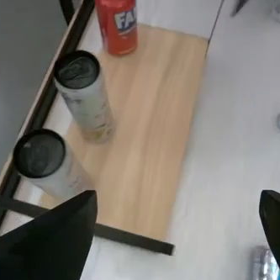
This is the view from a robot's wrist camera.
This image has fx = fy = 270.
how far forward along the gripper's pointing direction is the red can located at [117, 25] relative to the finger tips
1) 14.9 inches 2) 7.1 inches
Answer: 1
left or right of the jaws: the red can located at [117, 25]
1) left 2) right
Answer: 1
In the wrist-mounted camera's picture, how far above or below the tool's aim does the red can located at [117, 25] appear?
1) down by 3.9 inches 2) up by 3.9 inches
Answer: 2
